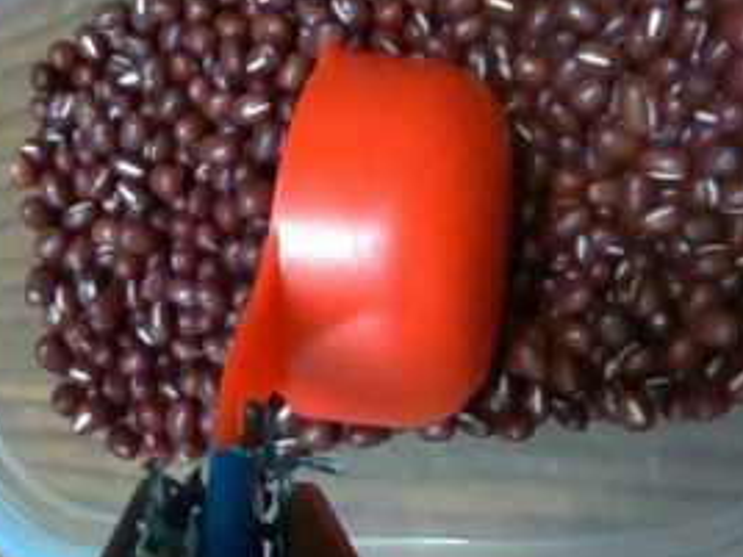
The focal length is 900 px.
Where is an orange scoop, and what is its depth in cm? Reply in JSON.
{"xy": [370, 325], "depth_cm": 12.9}
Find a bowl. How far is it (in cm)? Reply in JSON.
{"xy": [597, 533], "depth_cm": 18.1}
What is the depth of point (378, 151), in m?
0.130
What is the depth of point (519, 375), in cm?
15.5
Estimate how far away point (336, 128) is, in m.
0.133
